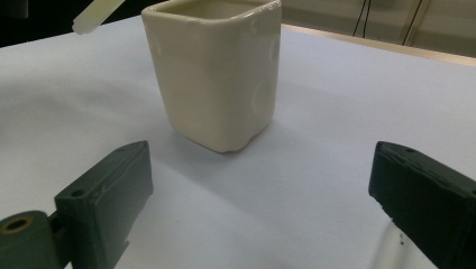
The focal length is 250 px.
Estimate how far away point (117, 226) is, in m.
0.068
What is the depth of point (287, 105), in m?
0.261
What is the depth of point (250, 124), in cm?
19.6
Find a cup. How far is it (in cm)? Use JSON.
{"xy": [213, 36], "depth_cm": 13.9}
